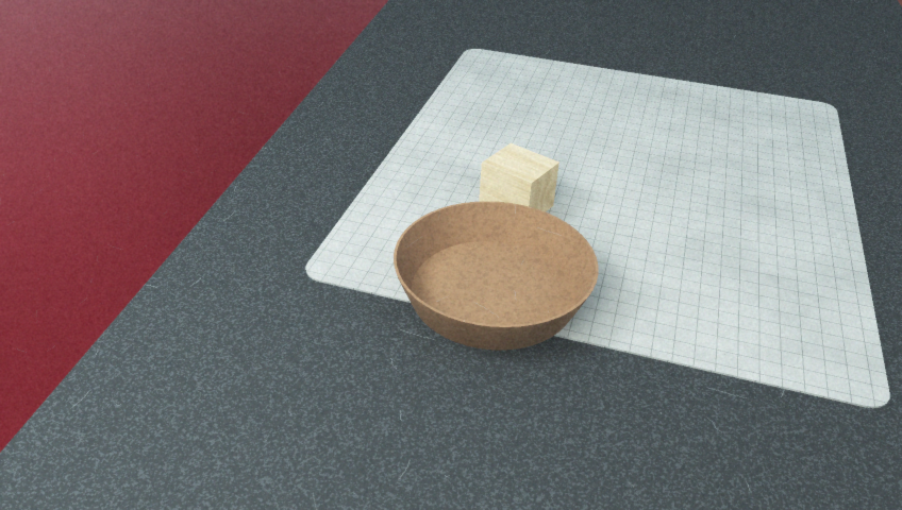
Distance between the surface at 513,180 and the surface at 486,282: 9.3 cm
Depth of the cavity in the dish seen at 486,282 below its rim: 2.9 cm
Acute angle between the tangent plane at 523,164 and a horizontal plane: 0 degrees
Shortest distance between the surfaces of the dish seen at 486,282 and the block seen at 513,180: 1.7 cm
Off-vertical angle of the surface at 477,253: 90 degrees
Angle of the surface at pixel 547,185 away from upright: 0 degrees
